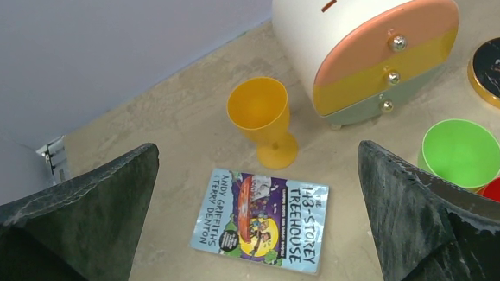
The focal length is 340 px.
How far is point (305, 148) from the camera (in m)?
0.59
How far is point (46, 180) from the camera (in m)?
0.66
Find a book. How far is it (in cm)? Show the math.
Position in the image: (260, 219)
Opposite edges: (200, 211), (323, 230)
Size in the image = sqrt((323 - 200)**2 + (230 - 211)**2) = 124 px
Real size ~ 19.6 cm
Distance = focal length * real size / size in the image = 340 * 19.6 / 124 = 53.7 cm
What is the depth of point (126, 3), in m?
0.59
